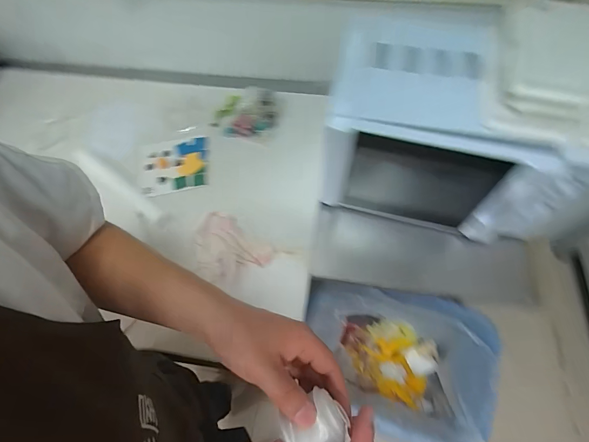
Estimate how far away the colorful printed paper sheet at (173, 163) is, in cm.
79.6
